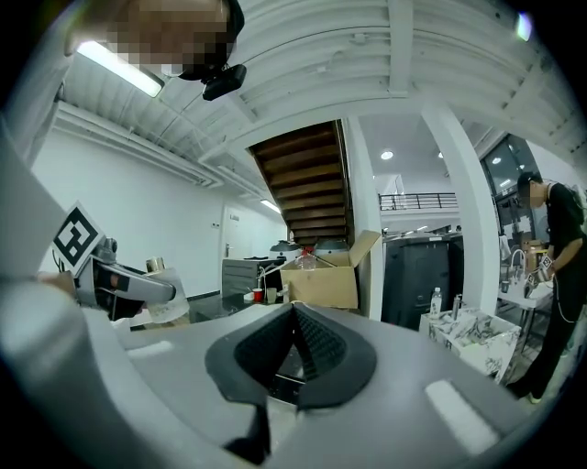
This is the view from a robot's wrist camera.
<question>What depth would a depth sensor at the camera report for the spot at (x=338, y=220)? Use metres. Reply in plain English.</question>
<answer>Close to 2.74 m.</answer>
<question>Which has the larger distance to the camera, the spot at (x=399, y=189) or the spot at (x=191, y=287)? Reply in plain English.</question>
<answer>The spot at (x=399, y=189) is farther.</answer>
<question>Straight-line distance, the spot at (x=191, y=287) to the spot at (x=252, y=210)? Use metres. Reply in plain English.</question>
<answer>I get 2.51 m.</answer>
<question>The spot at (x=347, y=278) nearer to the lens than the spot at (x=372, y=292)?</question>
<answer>yes</answer>
